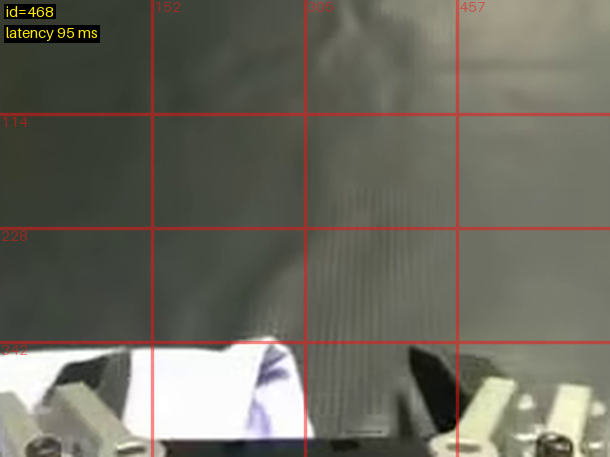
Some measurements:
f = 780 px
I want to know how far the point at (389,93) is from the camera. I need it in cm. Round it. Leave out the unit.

35

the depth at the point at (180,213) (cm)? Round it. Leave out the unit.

31

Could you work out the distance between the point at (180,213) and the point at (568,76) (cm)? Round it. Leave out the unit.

18

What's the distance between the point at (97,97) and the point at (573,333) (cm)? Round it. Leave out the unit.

24

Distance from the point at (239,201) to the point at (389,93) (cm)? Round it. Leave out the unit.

9

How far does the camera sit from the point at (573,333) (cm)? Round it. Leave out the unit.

25

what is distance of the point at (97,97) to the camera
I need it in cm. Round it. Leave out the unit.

37

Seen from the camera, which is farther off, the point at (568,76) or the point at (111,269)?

point at (568,76)

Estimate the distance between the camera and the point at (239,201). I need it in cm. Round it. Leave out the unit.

31

